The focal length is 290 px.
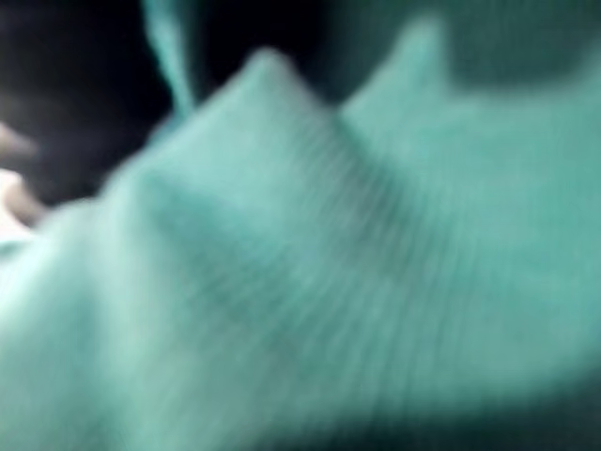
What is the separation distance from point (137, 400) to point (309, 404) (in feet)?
0.07

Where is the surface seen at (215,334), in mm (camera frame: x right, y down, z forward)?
(-10, 12, 37)

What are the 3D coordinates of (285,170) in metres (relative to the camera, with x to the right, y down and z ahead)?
(-0.001, -0.012, 0.050)

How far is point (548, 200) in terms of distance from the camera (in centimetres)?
3.7

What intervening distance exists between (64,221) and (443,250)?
0.201 feet

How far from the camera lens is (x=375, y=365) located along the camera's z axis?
0.111 ft

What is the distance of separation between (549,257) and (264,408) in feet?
0.12

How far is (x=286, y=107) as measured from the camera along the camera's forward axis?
0.05 meters

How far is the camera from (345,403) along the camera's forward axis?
32 millimetres

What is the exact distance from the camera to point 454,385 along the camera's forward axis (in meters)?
0.03

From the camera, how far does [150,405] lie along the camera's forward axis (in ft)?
0.11

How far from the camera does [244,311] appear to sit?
39mm

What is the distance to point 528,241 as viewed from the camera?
0.122 feet

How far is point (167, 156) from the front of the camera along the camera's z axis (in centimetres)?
5.2

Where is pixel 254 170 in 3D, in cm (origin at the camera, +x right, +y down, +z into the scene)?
(-0.7, -1.2, 5.0)

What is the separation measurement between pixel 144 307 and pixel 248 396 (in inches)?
0.76

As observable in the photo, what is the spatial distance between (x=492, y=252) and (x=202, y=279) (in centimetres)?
4.0

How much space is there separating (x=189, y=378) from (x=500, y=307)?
3.8 cm
